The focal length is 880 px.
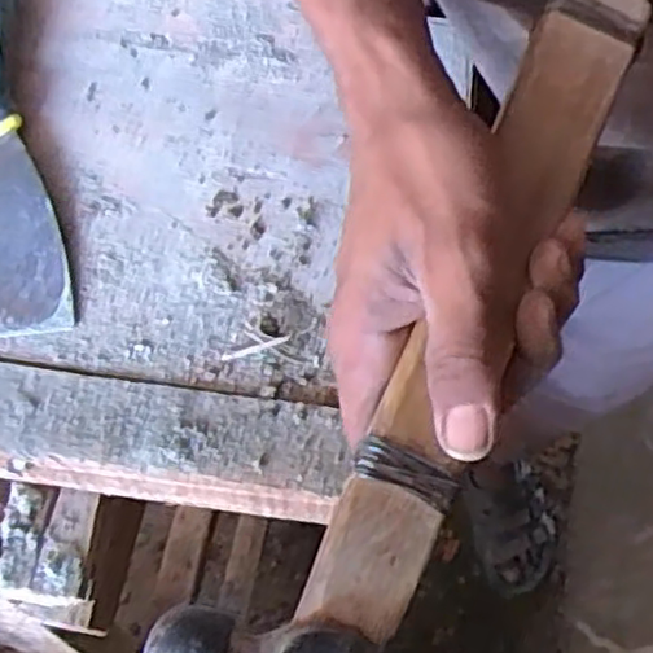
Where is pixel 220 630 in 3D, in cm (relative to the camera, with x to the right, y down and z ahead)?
(-3.0, 8.5, 24.5)

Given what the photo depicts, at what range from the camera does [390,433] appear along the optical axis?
0.898 ft

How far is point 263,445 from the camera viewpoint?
35.1 centimetres

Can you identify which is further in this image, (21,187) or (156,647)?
(21,187)

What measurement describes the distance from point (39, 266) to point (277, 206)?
107 millimetres

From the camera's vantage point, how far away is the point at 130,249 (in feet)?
1.26

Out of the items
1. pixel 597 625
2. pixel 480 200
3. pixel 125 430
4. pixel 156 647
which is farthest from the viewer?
pixel 597 625

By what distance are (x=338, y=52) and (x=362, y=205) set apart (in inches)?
2.36

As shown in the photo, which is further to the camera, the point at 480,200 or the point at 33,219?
the point at 33,219

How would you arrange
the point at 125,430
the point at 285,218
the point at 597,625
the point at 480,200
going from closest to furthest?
the point at 480,200
the point at 125,430
the point at 285,218
the point at 597,625

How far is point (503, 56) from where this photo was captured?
1.354ft

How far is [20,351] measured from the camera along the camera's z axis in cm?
37.1

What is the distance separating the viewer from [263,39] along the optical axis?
42.4cm

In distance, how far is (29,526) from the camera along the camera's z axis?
0.39 metres

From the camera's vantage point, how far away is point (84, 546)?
1.276ft

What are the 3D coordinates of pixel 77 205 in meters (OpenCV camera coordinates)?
(-0.111, -0.054, 0.390)

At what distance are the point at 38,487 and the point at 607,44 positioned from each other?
30.2cm

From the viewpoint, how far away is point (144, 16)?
429 millimetres

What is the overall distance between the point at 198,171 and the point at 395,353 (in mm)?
159

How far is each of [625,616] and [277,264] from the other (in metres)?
0.79

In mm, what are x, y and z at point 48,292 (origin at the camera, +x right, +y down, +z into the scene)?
(-119, -15, 375)

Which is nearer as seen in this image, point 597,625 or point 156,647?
point 156,647

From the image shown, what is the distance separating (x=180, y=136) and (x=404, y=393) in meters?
0.19
